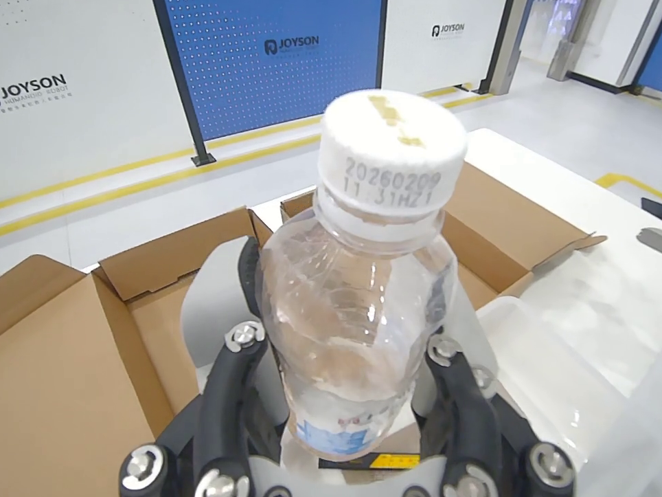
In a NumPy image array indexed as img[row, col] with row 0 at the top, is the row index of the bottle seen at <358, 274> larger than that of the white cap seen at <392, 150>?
yes

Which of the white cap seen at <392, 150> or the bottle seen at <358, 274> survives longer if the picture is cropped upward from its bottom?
the white cap

